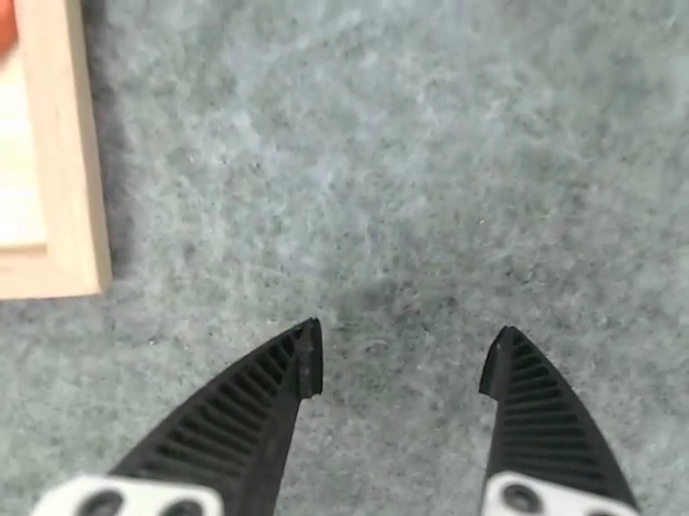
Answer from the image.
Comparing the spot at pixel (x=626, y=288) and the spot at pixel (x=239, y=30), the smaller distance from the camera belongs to the spot at pixel (x=239, y=30).
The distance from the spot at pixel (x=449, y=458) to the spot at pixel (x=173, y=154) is 11.3 cm.
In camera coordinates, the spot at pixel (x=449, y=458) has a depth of 14.3 cm.
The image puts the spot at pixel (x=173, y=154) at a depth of 11.7 cm.
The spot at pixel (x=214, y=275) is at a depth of 12.4 cm.
